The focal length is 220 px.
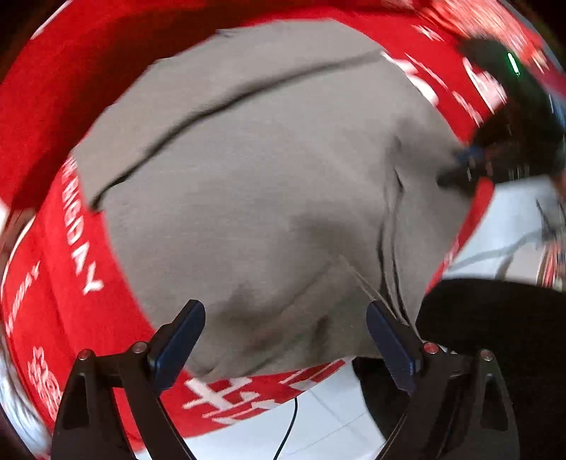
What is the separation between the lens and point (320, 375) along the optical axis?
19.4 cm

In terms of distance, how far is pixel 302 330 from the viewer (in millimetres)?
184

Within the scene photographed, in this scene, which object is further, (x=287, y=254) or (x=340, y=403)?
(x=340, y=403)

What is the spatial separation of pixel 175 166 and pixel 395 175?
0.784 ft

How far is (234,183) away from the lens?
198mm

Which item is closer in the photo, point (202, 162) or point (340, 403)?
point (202, 162)

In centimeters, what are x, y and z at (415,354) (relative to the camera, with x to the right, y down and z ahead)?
(5.1, 4.5, 6.6)

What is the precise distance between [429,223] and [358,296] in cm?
12.2

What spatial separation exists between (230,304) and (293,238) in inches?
3.23

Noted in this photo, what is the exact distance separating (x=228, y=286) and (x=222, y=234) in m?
0.047

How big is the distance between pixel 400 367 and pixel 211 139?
24.2cm

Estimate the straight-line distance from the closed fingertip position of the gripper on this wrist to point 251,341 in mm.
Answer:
81

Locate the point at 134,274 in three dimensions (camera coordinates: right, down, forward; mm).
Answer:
(-154, 35, 184)

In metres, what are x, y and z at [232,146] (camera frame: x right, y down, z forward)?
(-0.054, -0.096, 0.204)

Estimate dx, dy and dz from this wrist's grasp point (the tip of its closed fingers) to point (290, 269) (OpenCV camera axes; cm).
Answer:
(0.6, -0.9, 6.0)

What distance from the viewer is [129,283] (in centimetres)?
18.4

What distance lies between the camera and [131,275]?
0.184 metres

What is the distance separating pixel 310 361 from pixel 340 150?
0.705 feet

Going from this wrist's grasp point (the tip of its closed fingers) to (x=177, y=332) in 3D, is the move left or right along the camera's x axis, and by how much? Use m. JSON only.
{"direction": "left", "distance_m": 0.049}

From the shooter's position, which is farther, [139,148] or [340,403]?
[340,403]

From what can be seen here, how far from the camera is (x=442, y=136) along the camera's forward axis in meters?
0.222

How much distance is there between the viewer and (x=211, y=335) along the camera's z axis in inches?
7.11

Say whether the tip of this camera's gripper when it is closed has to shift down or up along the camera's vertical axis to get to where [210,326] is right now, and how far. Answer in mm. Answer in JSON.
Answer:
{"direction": "down", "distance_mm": 44}

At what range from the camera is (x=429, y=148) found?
0.712 feet

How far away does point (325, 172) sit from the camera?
7.99 inches
